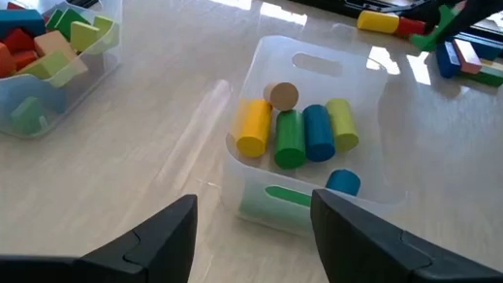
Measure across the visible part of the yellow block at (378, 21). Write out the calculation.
Physical size ~ 6.6 cm
Endpoints: (359, 18), (397, 24)
Size in the image = sqrt((397 - 359)**2 + (24 - 18)**2) = 38 px
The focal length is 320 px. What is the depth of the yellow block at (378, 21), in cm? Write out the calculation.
Distance from the camera = focal length * physical size / size in the image = 320 * 6.6 / 38 = 55.6 cm
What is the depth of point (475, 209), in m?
0.32
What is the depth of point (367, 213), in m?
0.09
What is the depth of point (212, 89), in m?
0.40
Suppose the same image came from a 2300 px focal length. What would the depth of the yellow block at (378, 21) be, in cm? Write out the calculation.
Distance from the camera = focal length * physical size / size in the image = 2300 * 6.6 / 38 = 399.5 cm
